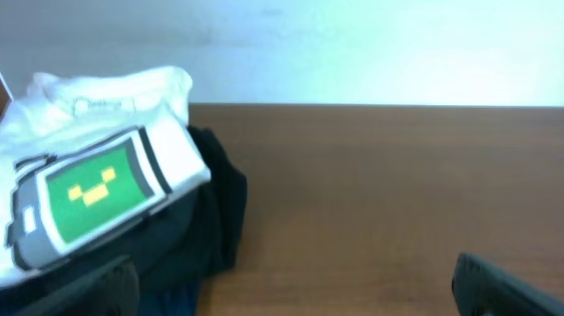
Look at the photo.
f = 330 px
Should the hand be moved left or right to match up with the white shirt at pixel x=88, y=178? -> Left.
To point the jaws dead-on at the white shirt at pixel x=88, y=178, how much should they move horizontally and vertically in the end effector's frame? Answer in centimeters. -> Left: 15.0 cm / down: 4.2 cm.
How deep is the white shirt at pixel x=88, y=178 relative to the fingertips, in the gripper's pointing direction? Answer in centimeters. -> 13.0 cm.
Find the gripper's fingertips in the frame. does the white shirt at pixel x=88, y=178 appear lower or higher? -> Higher.
